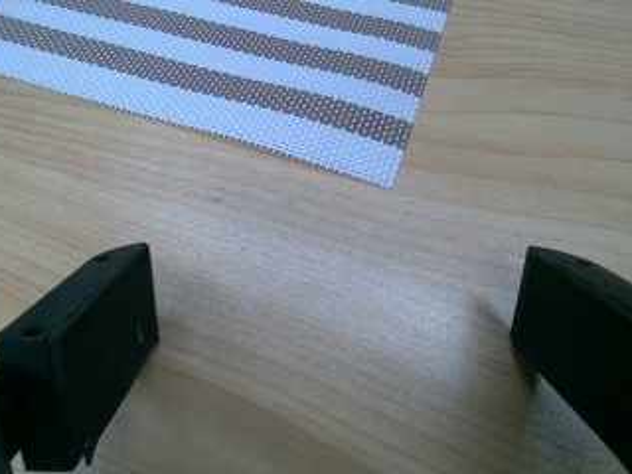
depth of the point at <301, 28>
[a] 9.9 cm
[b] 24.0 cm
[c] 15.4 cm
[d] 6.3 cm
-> c
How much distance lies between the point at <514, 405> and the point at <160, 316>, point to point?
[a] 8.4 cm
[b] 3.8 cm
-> a
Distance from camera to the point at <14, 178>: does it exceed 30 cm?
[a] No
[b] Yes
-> a
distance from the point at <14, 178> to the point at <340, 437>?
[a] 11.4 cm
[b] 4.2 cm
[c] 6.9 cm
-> a
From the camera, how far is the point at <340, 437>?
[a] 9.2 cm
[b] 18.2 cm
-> a
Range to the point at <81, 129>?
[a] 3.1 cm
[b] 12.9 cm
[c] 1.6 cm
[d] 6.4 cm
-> b
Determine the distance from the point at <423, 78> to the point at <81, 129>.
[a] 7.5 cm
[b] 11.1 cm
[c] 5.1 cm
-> b
